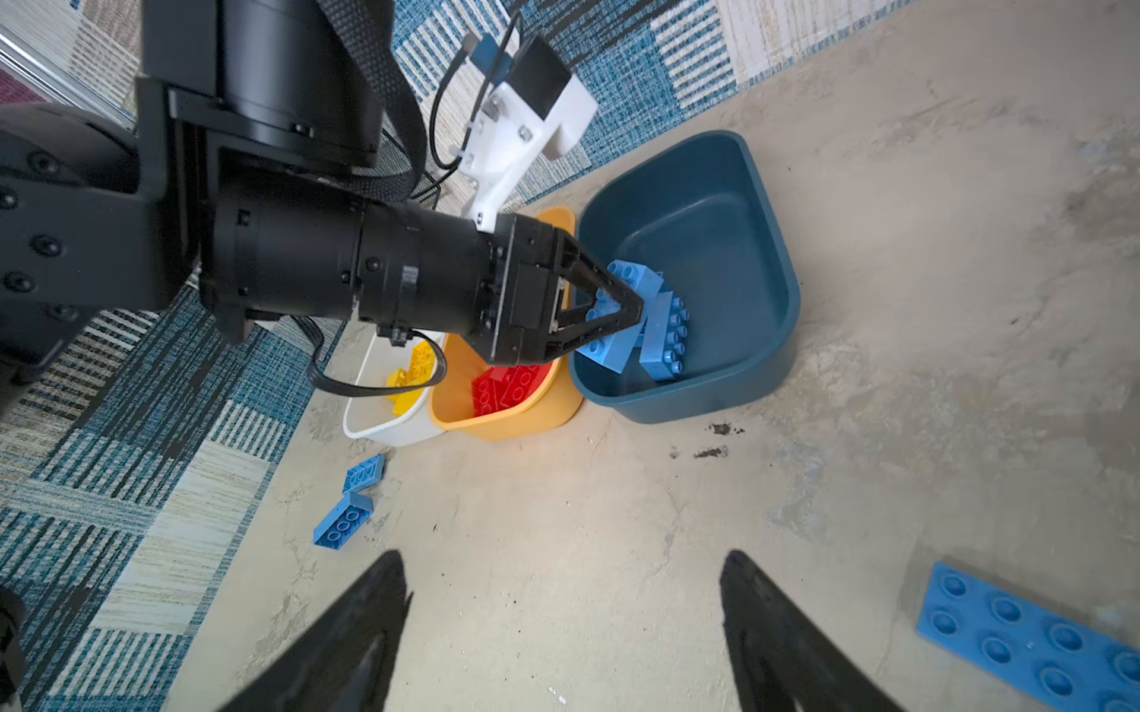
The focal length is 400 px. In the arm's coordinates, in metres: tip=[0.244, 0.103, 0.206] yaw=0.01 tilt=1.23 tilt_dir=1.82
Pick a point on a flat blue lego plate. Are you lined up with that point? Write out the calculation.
Flat blue lego plate: pixel (1037, 642)
Going straight down, the gripper lands at: (763, 657)
Error right in the image ≈ 0.111 m
Error up in the image ≈ 0.000 m
Image right, in the arm's axes = (cos(yaw), sin(yaw)) = (cos(0.01), sin(0.01)) = (1.000, 0.010)
Image up, in the arm's axes = (-sin(yaw), cos(yaw)) = (-0.010, 1.000)
Move = error right · image right + error up · image up = 0.111 · (1.000, 0.010) + 0.000 · (-0.010, 1.000) = (0.111, 0.001) m
Goal = tip + move = (0.244, 0.103) + (0.111, 0.001) = (0.355, 0.104) m
Length of the move = √(0.111² + 0.001²) = 0.111 m
Lined up (within 0.02 m)? 0.111 ≥ 0.02, so no
